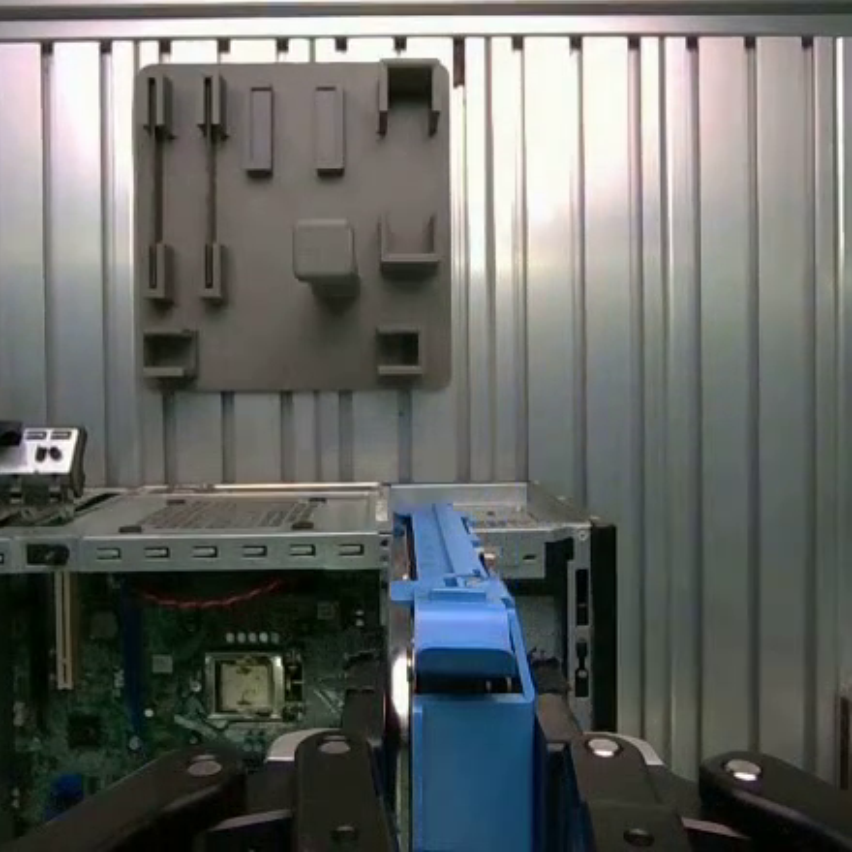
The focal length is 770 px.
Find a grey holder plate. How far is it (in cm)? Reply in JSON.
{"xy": [295, 184], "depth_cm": 50.8}
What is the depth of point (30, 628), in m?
0.500
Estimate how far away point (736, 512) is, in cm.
52.3
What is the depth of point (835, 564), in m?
0.524
